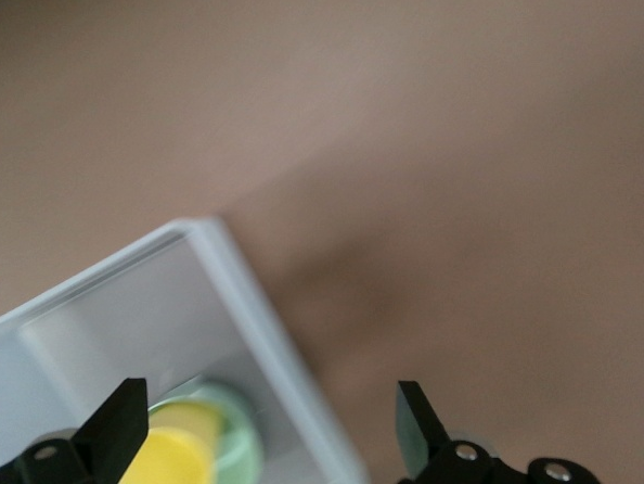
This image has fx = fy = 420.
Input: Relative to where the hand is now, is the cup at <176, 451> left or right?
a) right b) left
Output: b
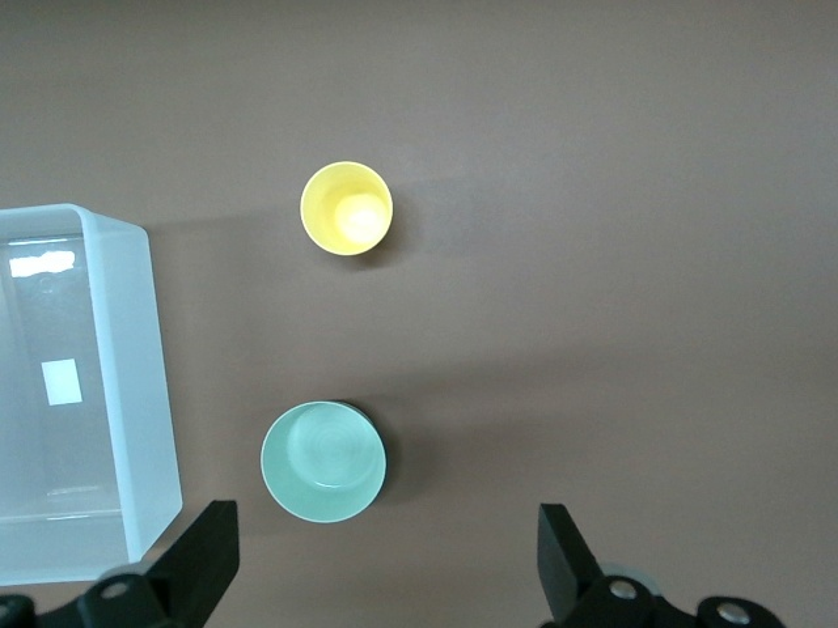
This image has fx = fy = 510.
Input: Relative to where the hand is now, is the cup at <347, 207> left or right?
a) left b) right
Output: a
